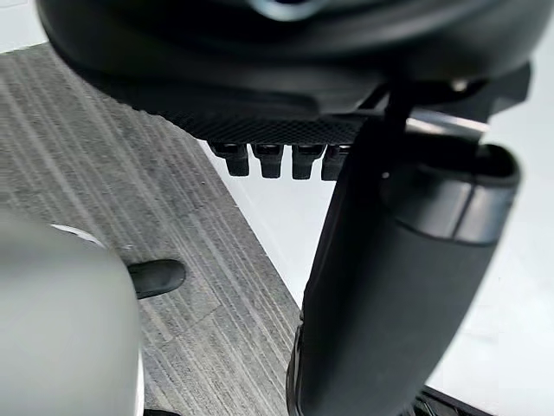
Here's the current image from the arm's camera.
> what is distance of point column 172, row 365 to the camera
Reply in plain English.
Looking through the camera, point column 172, row 365 is about 53.2 centimetres away.
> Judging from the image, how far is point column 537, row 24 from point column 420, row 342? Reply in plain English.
Between point column 537, row 24 and point column 420, row 342, the distance is 6.3 centimetres.
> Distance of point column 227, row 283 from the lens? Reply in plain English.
Point column 227, row 283 sits 60.0 centimetres from the camera.
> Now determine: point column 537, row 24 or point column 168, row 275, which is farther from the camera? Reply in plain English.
As for point column 537, row 24 and point column 168, row 275, the farther away is point column 168, row 275.
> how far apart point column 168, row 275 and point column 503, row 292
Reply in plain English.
Point column 168, row 275 and point column 503, row 292 are 55.1 centimetres apart.
